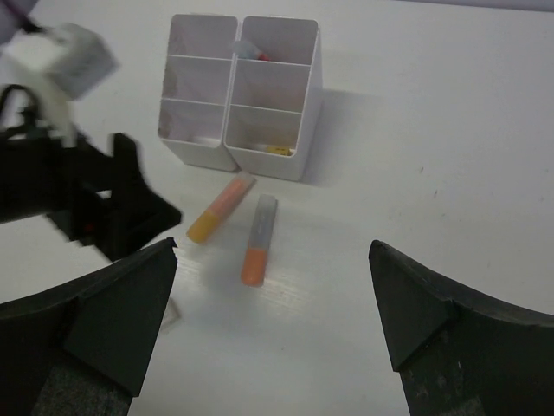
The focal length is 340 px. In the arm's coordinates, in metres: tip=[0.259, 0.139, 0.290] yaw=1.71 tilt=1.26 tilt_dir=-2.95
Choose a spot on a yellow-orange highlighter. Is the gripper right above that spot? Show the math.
Yellow-orange highlighter: pixel (231, 195)
Going straight down, the gripper lands at: (322, 309)
Offset right in the picture ≈ -0.115 m
Offset up in the picture ≈ 0.145 m
Picture right, in the arm's axes = (cos(yaw), sin(yaw)) = (cos(1.71), sin(1.71)) = (-0.139, 0.990)
Picture up, in the arm's axes = (-sin(yaw), cos(yaw)) = (-0.990, -0.139)
Move = offset right × picture right + offset up × picture up = -0.115 × (-0.139, 0.990) + 0.145 × (-0.990, -0.139) = (-0.128, -0.134) m
Goal = tip + move = (0.259, 0.139) + (-0.128, -0.134) = (0.131, 0.005) m
Distance to move = √((-0.128)² + (-0.134)²) = 0.185 m
Lined up (within 0.02 m)? 0.185 ≥ 0.02, so no
